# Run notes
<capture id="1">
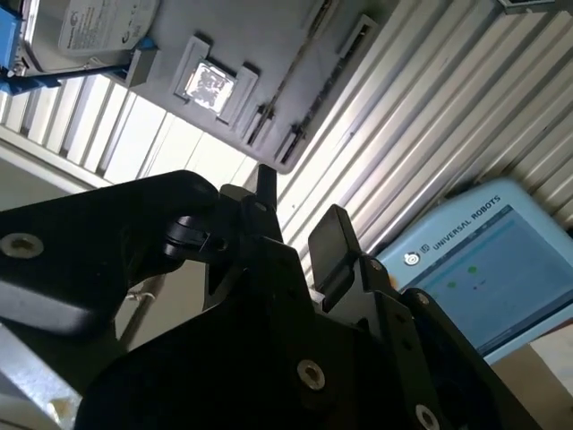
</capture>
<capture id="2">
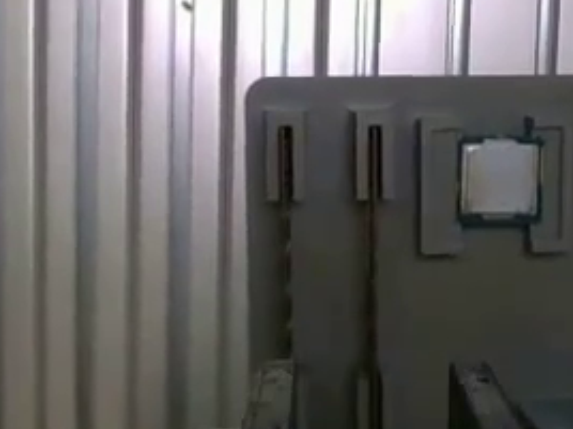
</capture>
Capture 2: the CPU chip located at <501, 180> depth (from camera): 34.9 centimetres.
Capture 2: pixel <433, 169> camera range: 35.0 centimetres.
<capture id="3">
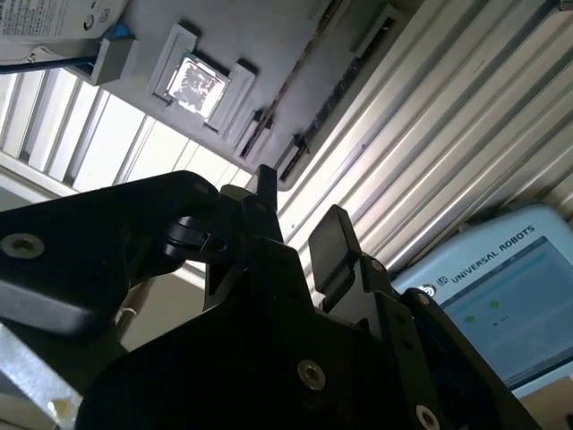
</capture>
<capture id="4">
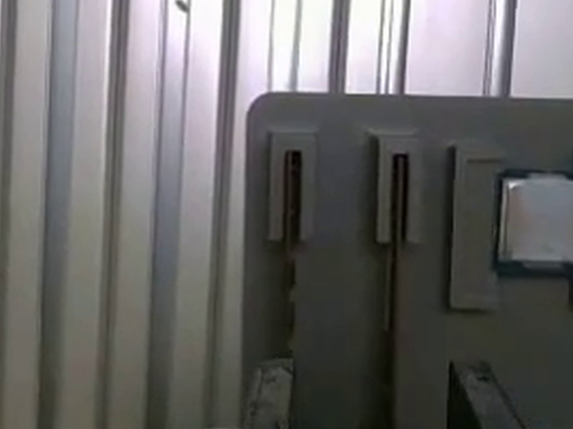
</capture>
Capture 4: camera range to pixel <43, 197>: 30.7 centimetres.
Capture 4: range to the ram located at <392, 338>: 30.5 centimetres.
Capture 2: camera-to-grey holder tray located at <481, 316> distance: 36.8 centimetres.
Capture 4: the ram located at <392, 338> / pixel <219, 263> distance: 6.8 centimetres.
